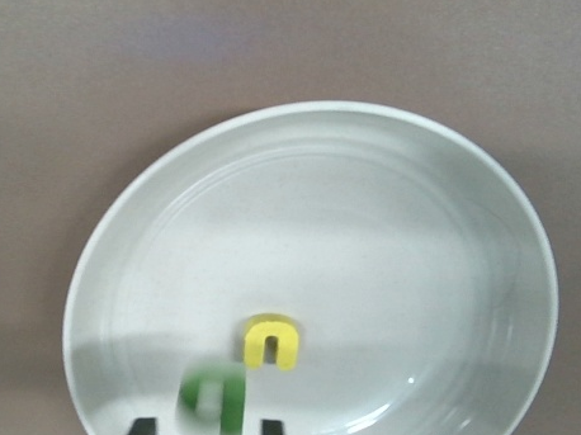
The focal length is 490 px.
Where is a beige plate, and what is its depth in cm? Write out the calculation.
Location: (431, 258)
Endpoints: (63, 358), (555, 268)
Apparent size = √((555 − 63)² + (358 − 268)²) = 500 px
True size ≈ 19.3 cm
Distance from the camera = focal length × true size ÷ apparent size = 490 × 19.3 ÷ 500 = 18.9 cm
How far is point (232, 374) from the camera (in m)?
0.222
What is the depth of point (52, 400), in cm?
22.8
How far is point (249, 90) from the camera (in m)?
0.185
